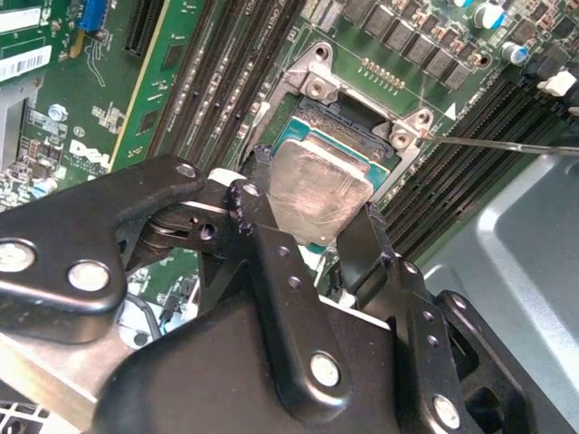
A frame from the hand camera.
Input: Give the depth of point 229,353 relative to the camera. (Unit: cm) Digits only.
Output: 6.2
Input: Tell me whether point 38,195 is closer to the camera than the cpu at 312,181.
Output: Nope.
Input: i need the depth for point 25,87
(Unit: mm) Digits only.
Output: 127
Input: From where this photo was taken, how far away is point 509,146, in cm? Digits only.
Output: 12.2
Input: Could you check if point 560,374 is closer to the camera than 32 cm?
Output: Yep.
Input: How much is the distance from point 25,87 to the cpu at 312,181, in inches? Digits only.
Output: 4.3
